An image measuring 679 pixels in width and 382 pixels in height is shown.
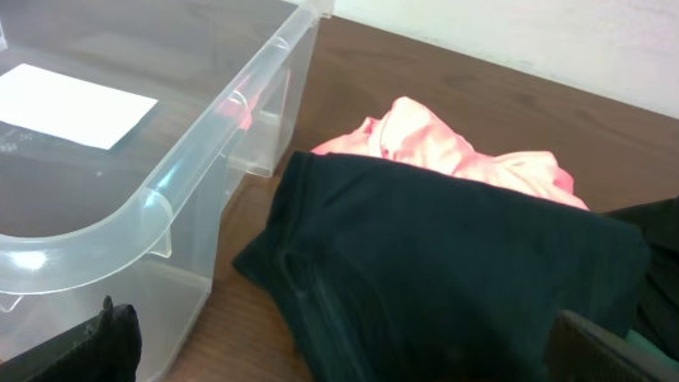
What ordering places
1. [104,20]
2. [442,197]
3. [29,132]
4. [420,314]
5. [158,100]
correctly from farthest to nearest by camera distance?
[104,20] > [158,100] > [29,132] > [442,197] > [420,314]

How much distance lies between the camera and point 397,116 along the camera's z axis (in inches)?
11.83

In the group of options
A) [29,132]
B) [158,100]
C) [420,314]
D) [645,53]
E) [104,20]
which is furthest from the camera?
[645,53]

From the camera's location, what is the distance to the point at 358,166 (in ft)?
0.85

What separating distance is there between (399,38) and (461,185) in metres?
0.37

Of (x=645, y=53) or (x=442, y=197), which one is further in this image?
(x=645, y=53)

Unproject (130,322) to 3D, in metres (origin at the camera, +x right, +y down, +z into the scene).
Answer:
(-0.047, 0.030, 0.093)

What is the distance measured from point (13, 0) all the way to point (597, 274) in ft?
1.95

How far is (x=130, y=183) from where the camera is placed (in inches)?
11.31

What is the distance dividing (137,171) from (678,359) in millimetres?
356

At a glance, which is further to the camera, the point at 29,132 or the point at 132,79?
the point at 132,79

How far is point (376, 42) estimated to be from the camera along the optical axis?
53.4 centimetres

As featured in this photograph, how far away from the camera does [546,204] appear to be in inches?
9.32

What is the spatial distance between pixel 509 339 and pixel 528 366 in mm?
16

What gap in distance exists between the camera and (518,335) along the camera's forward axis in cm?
20.7

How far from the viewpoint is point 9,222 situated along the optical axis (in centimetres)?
24.8

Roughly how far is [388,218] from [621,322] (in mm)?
130

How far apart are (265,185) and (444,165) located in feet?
0.43

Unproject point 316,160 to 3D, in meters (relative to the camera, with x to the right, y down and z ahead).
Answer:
(-0.015, -0.020, 0.270)

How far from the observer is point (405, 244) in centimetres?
23.2

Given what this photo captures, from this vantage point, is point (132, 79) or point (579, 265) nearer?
point (579, 265)

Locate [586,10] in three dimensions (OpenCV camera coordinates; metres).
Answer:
(0.302, -0.220, 0.495)

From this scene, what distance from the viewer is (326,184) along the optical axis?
0.26 metres
